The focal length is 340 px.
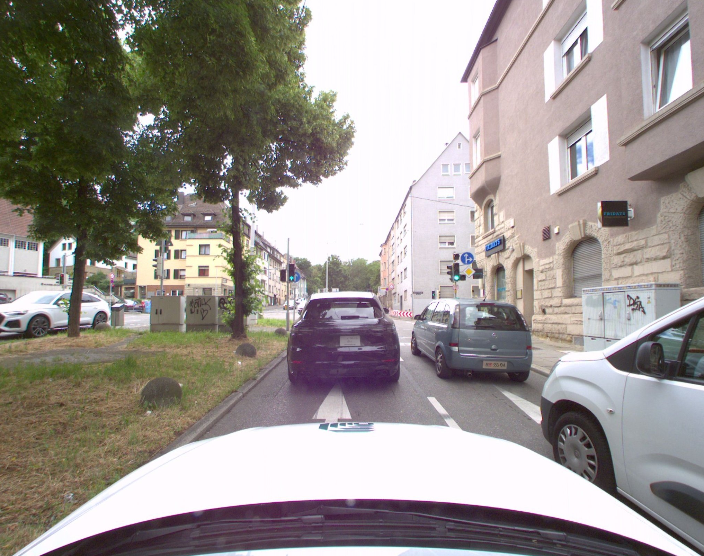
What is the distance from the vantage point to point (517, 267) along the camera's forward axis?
1427 centimetres

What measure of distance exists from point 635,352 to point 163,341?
10028mm

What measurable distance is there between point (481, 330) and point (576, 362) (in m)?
3.40

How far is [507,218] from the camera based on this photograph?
1481 centimetres

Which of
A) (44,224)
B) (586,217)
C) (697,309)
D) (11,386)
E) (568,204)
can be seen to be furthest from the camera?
(568,204)

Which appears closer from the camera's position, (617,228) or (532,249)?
(617,228)

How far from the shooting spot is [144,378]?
516 centimetres

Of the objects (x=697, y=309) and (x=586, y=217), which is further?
(x=586, y=217)

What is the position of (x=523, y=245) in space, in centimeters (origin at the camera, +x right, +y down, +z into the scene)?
(664, -120, 1334)

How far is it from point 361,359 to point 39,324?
41.2 feet

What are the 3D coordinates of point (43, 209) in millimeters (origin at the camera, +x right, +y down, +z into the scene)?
(-8072, -1767, 8638)

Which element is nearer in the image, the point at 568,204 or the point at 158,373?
the point at 158,373

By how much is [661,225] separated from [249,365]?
30.5 ft

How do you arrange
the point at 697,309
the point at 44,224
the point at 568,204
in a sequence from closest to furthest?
the point at 697,309 → the point at 44,224 → the point at 568,204

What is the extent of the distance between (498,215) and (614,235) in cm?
697

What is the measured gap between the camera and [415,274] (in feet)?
120

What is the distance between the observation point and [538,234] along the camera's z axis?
487 inches

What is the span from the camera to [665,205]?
7496 millimetres

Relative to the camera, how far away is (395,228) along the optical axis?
51.4 m

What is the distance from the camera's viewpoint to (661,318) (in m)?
2.19

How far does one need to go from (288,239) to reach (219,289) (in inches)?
1349

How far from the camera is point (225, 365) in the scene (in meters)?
6.46

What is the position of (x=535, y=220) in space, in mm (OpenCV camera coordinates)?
(6678, -2073, 12618)
